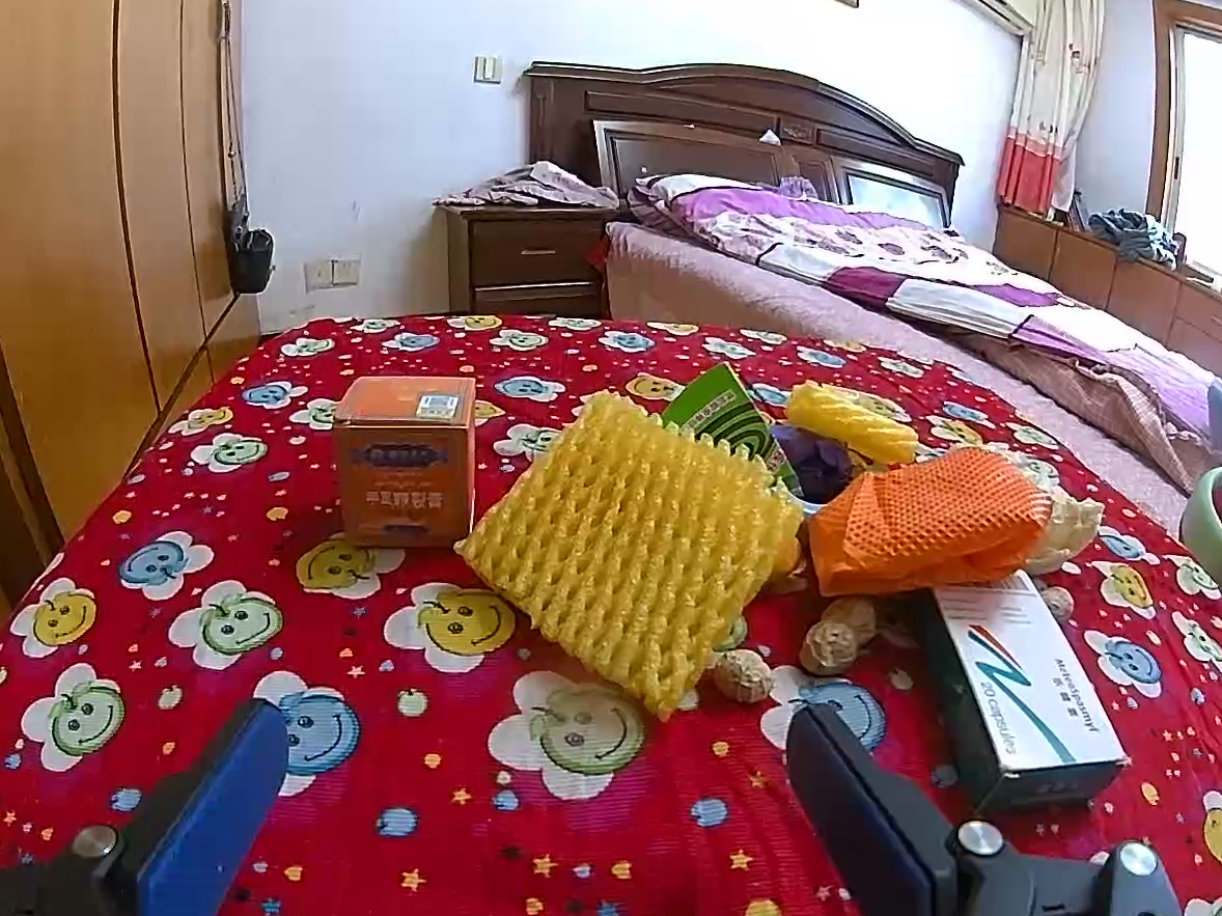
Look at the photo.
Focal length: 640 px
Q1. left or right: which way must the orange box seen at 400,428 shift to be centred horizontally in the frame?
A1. Right

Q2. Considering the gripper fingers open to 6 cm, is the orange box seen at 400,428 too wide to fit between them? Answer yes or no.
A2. No

